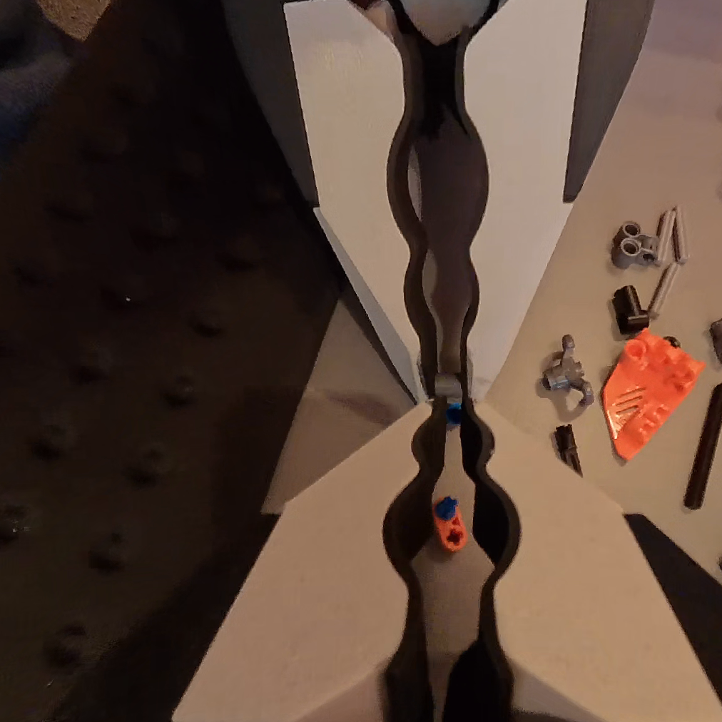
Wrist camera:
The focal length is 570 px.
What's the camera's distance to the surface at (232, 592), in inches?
3.1 inches

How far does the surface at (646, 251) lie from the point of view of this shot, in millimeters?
200 millimeters

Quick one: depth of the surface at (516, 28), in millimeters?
131 millimeters

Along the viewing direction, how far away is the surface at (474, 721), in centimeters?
13.9 centimeters

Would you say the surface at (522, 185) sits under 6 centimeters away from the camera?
no

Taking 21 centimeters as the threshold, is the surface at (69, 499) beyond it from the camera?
no

